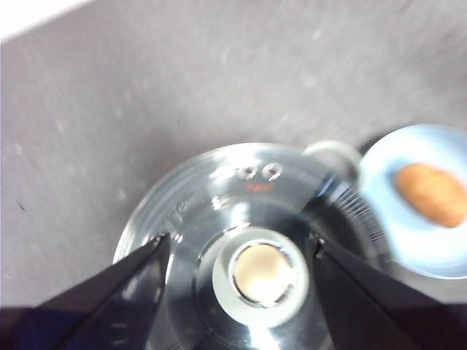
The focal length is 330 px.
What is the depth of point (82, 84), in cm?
52.0
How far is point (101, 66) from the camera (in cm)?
52.9
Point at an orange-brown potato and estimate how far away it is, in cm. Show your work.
Pixel: (430, 189)
Edge pixels: (418, 211), (448, 173)
Size in the image = sqrt((448 - 418)^2 + (211 - 173)^2) = 48 px
Real size ≈ 5.7 cm
Distance = focal length * real size / size in the image = 330 * 5.7 / 48 = 39.2 cm
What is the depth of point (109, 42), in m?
0.55
